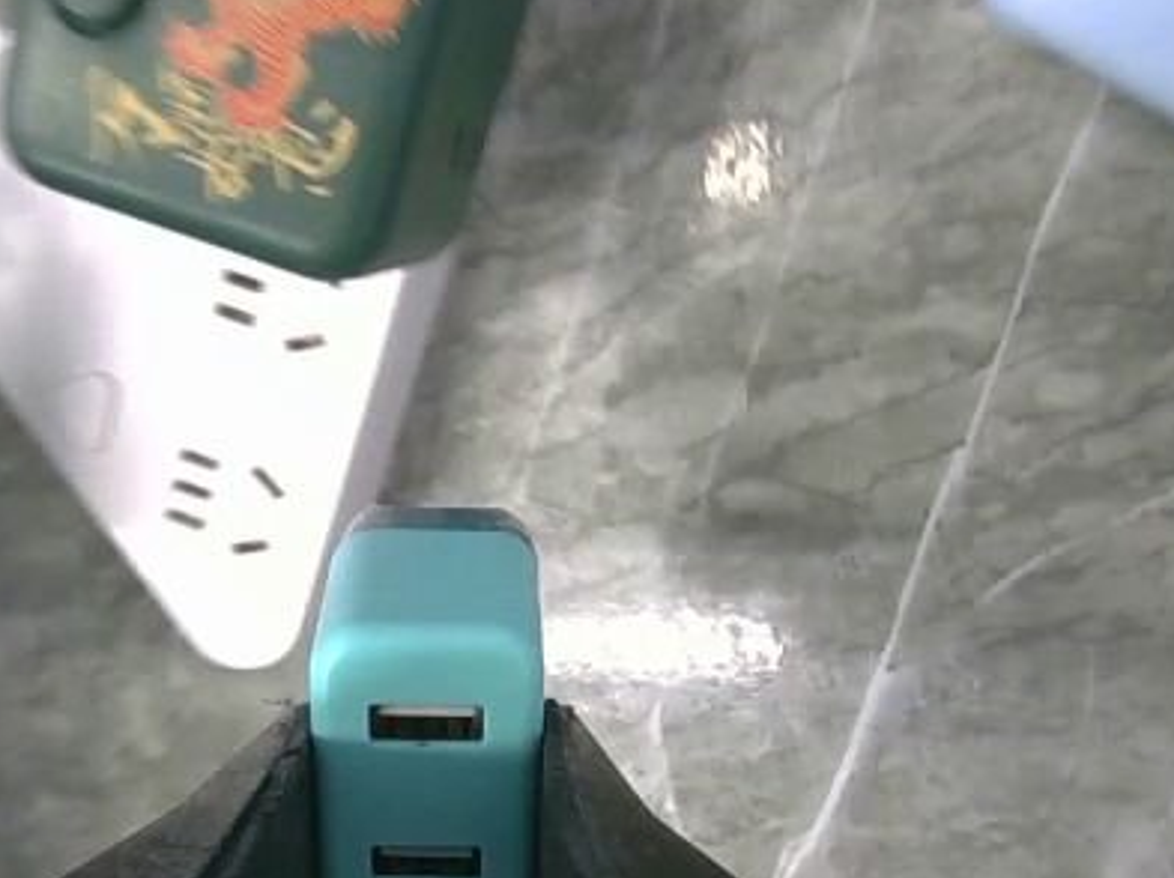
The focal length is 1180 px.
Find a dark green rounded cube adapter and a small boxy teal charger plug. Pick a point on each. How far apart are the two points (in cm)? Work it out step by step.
Dark green rounded cube adapter: at (252, 67), depth ≈ 15.2 cm
Small boxy teal charger plug: at (425, 664), depth ≈ 12.5 cm
Offset in the image plane ≈ 8.0 cm
Depth offset = 15.2 - 12.5 = 2.7 cm
Distance = √(offset in the image plane² + depth offset²) = √(8.0² + 2.7²) = 8.4 cm
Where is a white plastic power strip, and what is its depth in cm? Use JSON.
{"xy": [219, 395], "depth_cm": 22.2}
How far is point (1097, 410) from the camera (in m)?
0.196
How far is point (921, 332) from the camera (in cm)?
20.4
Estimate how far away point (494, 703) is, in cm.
12.6
